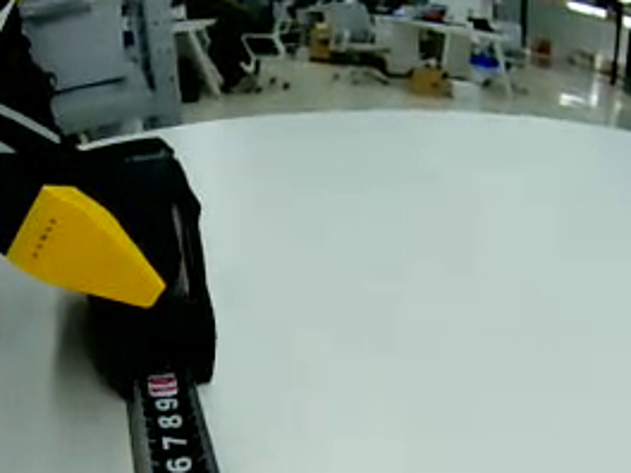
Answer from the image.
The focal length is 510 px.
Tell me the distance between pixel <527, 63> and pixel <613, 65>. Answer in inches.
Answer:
39.0 inches
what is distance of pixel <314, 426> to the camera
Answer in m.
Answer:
0.166 meters
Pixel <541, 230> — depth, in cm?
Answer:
31.4 centimeters
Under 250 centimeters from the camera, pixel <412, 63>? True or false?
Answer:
false
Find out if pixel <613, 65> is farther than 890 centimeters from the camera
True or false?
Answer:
false
